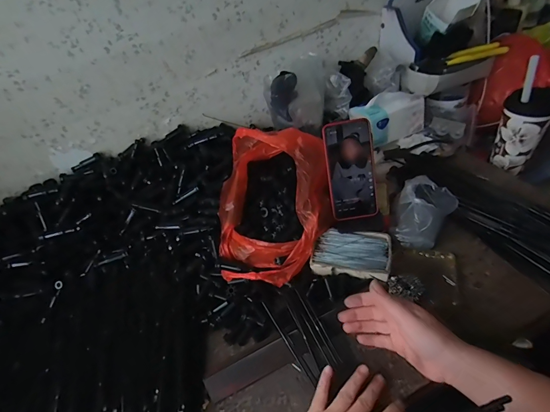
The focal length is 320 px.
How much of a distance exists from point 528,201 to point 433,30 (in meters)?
0.473

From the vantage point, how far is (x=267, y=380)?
438 mm

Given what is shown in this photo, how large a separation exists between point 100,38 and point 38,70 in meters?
0.128

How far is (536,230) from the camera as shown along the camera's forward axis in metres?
0.516

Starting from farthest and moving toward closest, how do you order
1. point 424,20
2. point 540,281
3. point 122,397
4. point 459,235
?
point 424,20 → point 459,235 → point 540,281 → point 122,397

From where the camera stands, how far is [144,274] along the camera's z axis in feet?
1.795

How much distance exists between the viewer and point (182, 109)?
0.743 metres

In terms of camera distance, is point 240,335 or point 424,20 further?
point 424,20

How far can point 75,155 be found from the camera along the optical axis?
2.282ft

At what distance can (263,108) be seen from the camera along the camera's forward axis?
32.38 inches

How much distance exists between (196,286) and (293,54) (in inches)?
22.61

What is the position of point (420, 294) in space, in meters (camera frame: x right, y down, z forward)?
(0.219, 0.134, 0.481)

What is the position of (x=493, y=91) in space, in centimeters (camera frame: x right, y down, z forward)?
(52.5, -27.5, 78.4)

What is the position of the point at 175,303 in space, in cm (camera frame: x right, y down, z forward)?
(-16.1, 15.8, 50.8)

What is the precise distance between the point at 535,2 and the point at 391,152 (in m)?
0.657

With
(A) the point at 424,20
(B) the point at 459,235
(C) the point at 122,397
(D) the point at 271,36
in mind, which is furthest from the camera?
(A) the point at 424,20

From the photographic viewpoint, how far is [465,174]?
65.8cm

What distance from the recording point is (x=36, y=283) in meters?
0.571

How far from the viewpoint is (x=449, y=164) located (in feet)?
2.271

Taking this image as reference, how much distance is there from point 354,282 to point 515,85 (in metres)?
0.622

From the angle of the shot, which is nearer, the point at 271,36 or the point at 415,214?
the point at 415,214

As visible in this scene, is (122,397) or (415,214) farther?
(415,214)

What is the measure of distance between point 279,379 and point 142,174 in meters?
0.497
